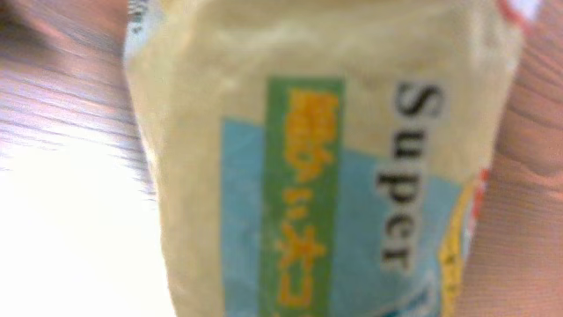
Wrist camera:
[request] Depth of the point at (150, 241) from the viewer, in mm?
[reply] 120 mm
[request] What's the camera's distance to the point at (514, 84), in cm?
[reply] 19.4 cm
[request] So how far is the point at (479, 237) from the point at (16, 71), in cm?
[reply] 29.2 cm
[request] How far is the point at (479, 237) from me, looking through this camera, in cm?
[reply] 22.4 cm
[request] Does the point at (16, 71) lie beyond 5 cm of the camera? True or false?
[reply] True
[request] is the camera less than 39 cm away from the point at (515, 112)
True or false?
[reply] True
